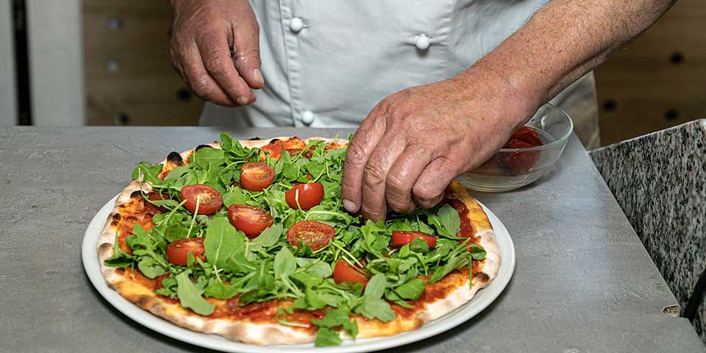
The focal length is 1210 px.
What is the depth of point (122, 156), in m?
1.15
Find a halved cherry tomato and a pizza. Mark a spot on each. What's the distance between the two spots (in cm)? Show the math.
Halved cherry tomato: pixel (310, 234), depth: about 94.2 cm
Pizza: pixel (285, 248), depth: about 90.1 cm
Difference in the image plane: about 1.9 cm
Depth difference = 94.2 - 90.1 = 4.1 cm
Distance = sqrt(difference in the image plane^2 + depth difference^2) = sqrt(1.9^2 + 4.1^2) = 4.5 cm
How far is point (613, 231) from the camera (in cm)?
102.8
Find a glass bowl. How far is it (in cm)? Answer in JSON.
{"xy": [524, 159], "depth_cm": 105.4}
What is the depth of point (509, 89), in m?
0.98
